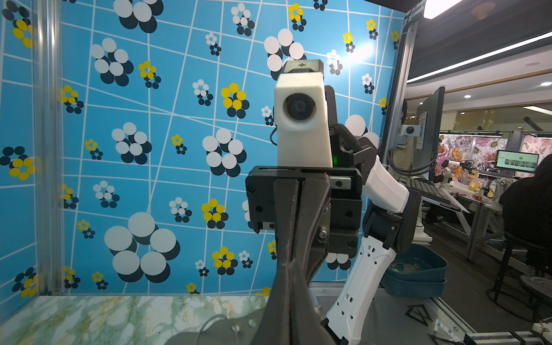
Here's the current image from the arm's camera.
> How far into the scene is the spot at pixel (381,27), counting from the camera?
25.1 inches.
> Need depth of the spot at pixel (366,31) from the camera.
24.9 inches.
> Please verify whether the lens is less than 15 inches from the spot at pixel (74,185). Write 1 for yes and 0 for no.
0
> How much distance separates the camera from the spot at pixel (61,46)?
20.2 inches.
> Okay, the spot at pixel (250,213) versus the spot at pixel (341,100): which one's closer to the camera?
The spot at pixel (250,213).
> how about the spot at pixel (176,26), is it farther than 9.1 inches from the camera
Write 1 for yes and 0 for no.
1
